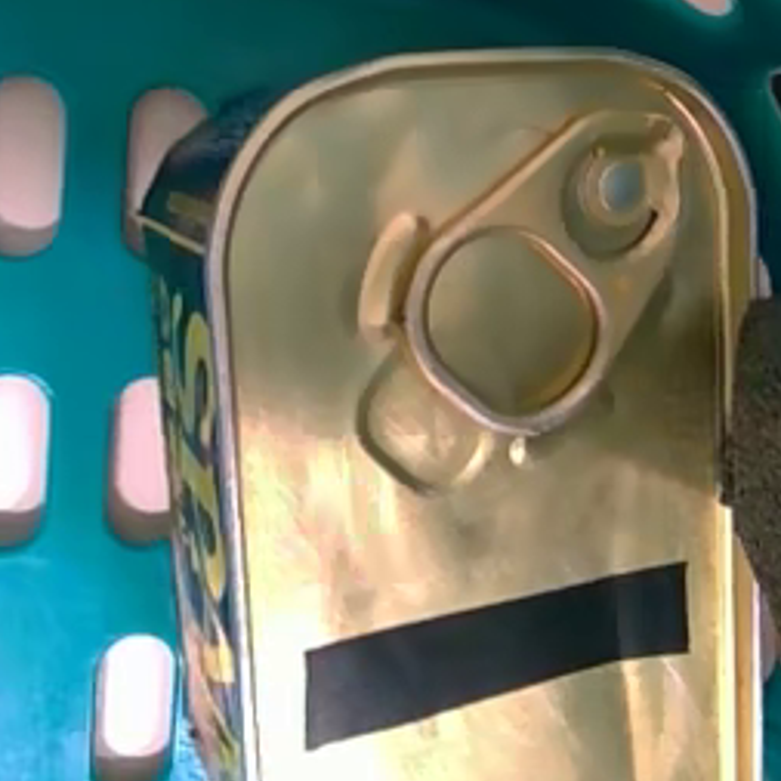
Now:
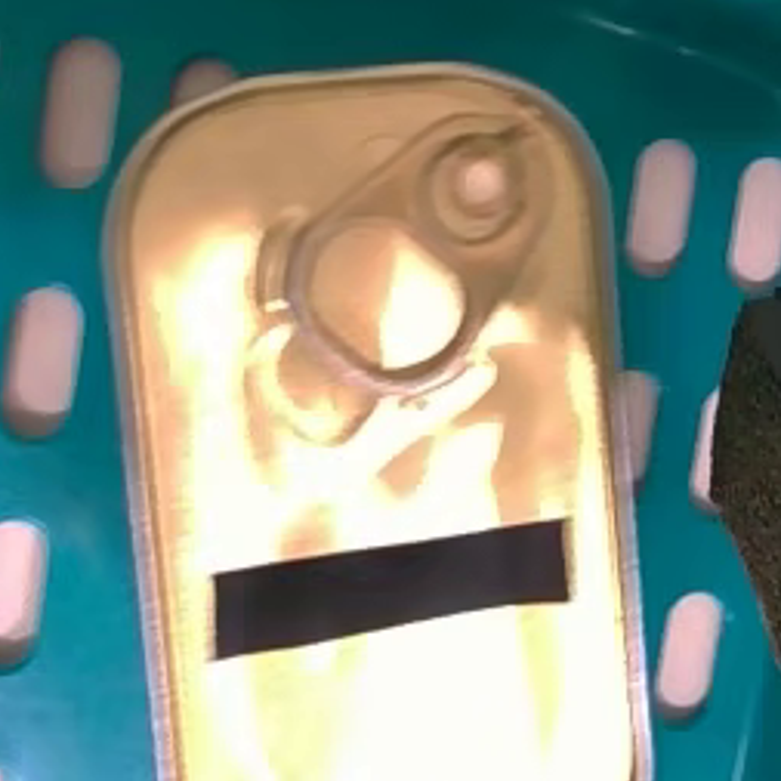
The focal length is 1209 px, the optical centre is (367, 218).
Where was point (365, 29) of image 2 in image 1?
out of view
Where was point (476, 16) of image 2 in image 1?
out of view
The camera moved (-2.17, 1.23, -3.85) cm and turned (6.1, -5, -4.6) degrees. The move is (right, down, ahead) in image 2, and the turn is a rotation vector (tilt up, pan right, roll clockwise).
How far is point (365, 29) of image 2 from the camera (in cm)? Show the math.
In image 1: out of view, so can't triangulate
Depth: about 18.4 cm
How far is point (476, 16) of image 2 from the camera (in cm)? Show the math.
In image 1: out of view, so can't triangulate
Depth: about 18.6 cm
